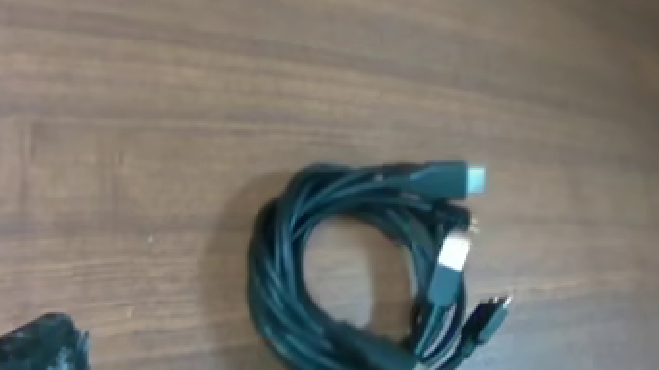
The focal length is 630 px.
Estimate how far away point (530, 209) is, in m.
0.440
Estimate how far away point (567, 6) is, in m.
0.610
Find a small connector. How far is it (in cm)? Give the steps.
Location: (490, 313)
Edges: (473, 339), (500, 297)
Size in the image = sqrt((500 - 473)**2 + (339 - 297)**2) = 50 px
Real size ~ 2.4 cm
Distance = focal length * real size / size in the image = 630 * 2.4 / 50 = 30.2 cm
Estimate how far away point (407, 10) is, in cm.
45.6
